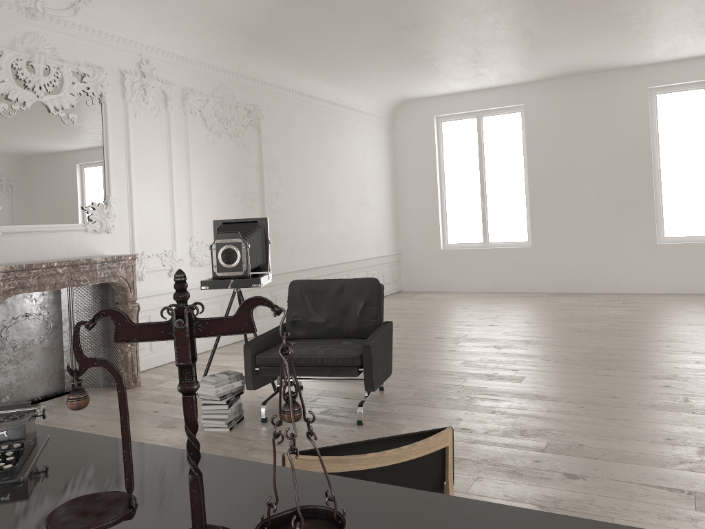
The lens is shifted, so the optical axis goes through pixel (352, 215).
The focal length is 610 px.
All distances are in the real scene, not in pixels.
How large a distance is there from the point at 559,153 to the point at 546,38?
3032 mm

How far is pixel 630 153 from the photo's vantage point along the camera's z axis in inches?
407

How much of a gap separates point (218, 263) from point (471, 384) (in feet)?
7.83

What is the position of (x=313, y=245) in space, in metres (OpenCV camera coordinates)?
(-0.60, 0.46, 9.45)

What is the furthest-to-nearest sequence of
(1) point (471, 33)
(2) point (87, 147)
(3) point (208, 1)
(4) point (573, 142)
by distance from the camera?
(4) point (573, 142) > (1) point (471, 33) > (3) point (208, 1) > (2) point (87, 147)

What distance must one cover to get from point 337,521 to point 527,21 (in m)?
7.42

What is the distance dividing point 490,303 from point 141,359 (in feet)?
18.9

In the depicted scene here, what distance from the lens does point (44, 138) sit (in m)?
5.49

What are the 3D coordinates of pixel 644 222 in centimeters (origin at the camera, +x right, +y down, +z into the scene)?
(492, 11, 1025)

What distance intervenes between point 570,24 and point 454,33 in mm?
1460

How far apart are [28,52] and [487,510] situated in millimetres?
5626

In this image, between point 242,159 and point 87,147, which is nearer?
point 87,147

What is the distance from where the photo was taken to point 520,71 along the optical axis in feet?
33.3

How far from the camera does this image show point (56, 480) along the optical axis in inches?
54.3

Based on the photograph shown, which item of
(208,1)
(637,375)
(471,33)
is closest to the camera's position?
(637,375)

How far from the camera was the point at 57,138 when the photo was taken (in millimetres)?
5605

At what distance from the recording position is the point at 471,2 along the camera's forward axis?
6779 millimetres

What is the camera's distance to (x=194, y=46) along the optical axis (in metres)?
7.18

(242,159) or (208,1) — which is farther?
(242,159)

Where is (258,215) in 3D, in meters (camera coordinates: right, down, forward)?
(-1.27, 0.00, 8.24)

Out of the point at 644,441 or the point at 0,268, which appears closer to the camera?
the point at 644,441

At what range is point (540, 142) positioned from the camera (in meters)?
11.0

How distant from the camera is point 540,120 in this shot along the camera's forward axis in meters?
11.0
